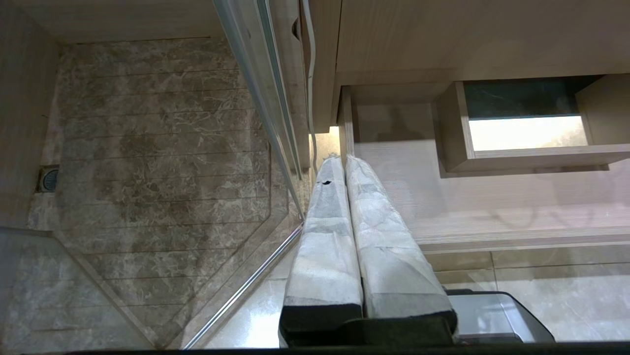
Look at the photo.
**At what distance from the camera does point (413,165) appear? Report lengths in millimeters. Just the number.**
780

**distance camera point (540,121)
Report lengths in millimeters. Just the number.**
844

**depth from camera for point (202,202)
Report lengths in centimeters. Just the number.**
98.1

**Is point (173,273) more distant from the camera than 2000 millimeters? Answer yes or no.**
no

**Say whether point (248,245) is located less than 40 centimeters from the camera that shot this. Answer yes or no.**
no

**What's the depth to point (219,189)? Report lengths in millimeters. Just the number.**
991

